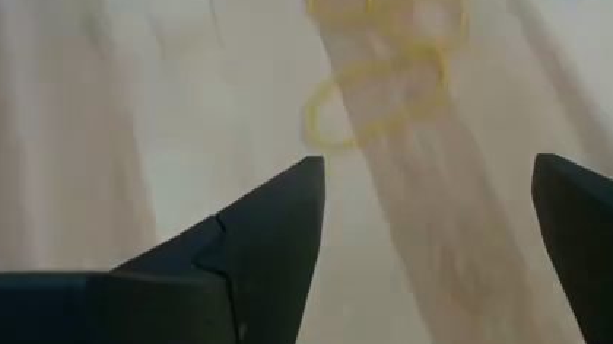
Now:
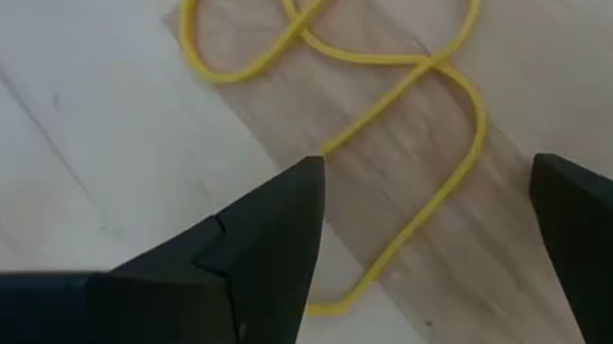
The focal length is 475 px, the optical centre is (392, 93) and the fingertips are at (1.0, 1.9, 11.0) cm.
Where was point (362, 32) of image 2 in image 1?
[401, 29]
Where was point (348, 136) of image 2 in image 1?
[376, 71]
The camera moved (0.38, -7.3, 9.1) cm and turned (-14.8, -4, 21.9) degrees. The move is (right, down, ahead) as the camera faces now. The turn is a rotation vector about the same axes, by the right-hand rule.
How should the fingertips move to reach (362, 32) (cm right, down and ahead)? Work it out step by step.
Same point in image 1: (401, 29)
Lens distortion: small
Corrected for the turn = (401, 29) rotated by (14.8, 4, -21.9) degrees = (385, -106)
Shift in y = -106 - 32 = -138 px
Pixels from centre = -106 - 93 = -199 px
Depth = (focal length * move down - pixels from centre * move ahead) / shift = (475 * (-7.3) - (-199) * 9.1) / (-138) = (-3467.5 - (-1810.9)) / (-138) = -1656.6 / (-138) = 12.0 cm
Right of the camera = (x - centre x) * depth / focal length = (362 - 392) * 12.0 / 475 = -0.8 cm
Down from the camera = (y - centre y) * depth / focal length = (32 - 93) * 12.0 / 475 = -1.5 cm
From the fingertips = (right, down, depth) - fingertips = (-0.8, -1.5, 12.0) - (1.0, 1.9, 11.0) = (-1.8, -3.4, 1.0) cm
Between the fingers? no
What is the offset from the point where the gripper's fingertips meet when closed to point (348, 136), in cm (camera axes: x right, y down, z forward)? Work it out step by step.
Same point in image 1: (376, 71)
Lens distortion: small
Corrected for the turn = (376, 71) rotated by (14.8, 4, -21.9) degrees = (377, -52)
Shift in y = -52 - 136 = -188 px
Pixels from centre = -52 - 93 = -145 px
Depth = (focal length * move down - pixels from centre * move ahead) / shift = (475 * (-7.3) - (-145) * 9.1) / (-188) = (-3467.5 - (-1319.5)) / (-188) = -2148 / (-188) = 11.4 cm
Right of the camera = (x - centre x) * depth / focal length = (348 - 392) * 11.4 / 475 = -1.1 cm
Down from the camera = (y - centre y) * depth / focal length = (136 - 93) * 11.4 / 475 = 1.0 cm
From the fingertips = (right, down, depth) - fingertips = (-1.1, 1.0, 11.4) - (1.0, 1.9, 11.0) = (-2.1, -0.9, 0.4) cm
Between the fingers? maybe
